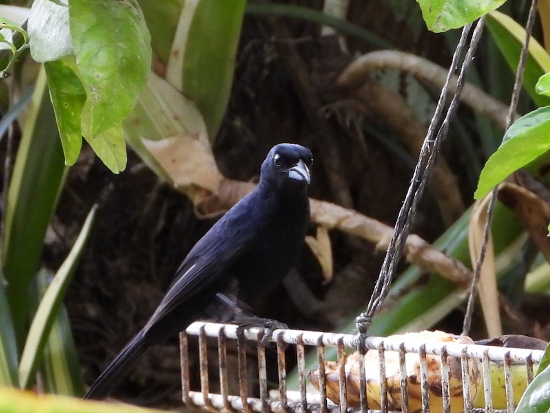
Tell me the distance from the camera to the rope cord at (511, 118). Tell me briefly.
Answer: The rope cord at (511, 118) sits about 80.5 centimeters away.
